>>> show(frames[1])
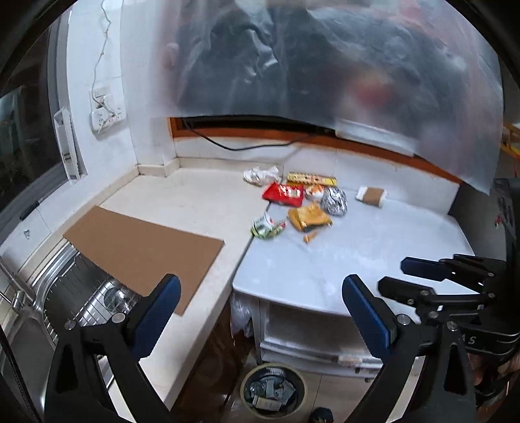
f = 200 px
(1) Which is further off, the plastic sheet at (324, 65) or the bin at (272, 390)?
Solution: the bin
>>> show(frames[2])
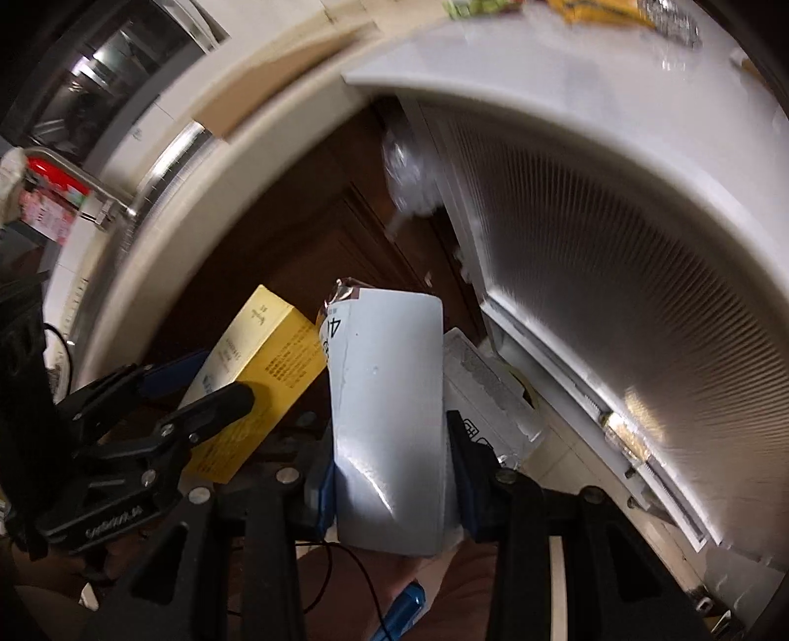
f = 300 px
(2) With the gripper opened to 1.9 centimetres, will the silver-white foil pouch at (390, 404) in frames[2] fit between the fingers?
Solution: no
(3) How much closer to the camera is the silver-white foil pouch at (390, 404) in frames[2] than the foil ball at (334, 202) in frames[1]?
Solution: 34.6 centimetres
